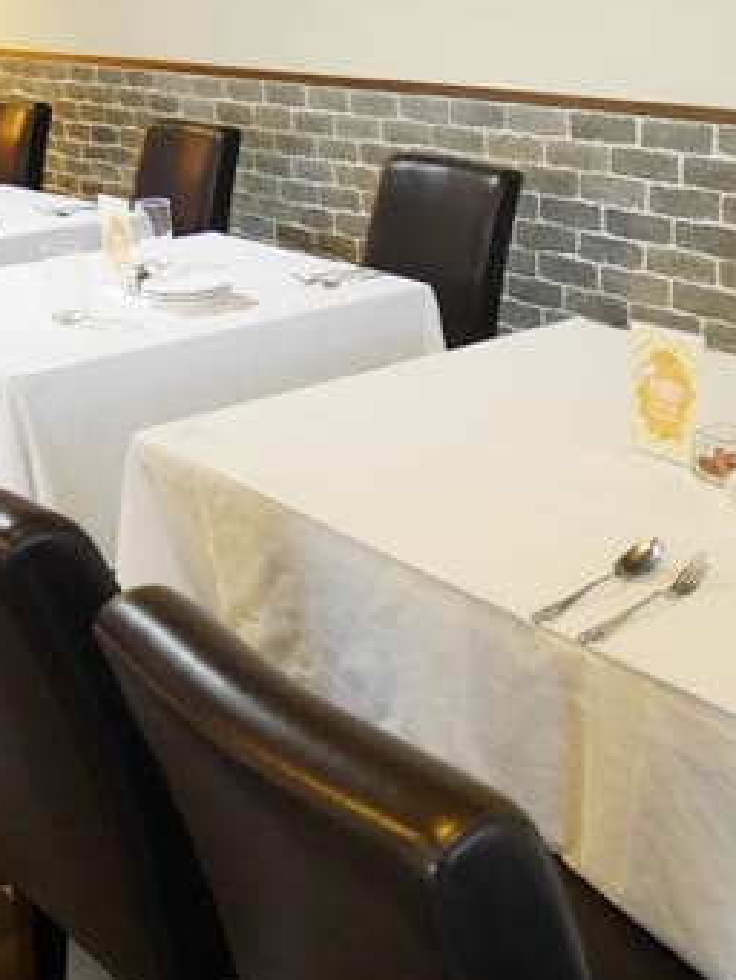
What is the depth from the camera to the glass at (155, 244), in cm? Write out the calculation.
Opposite edges: (150, 198), (154, 275)
Actual size parallel to the image plane ≈ 14.0 cm
Size in the image = sqrt((154 - 150)^2 + (275 - 198)^2) = 77 px
Focal length ≈ 1330 px
Depth = focal length * actual size / size in the image = 1330 * 14.0 / 77 = 241.8 cm
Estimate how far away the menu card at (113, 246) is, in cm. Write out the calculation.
Opposite edges: (112, 196), (121, 284)
Actual size parallel to the image plane ≈ 16.0 cm
Size in the image = sqrt((121 - 112)^2 + (284 - 196)^2) = 88 px
Depth = focal length * actual size / size in the image = 1330 * 16.0 / 88 = 241.8 cm
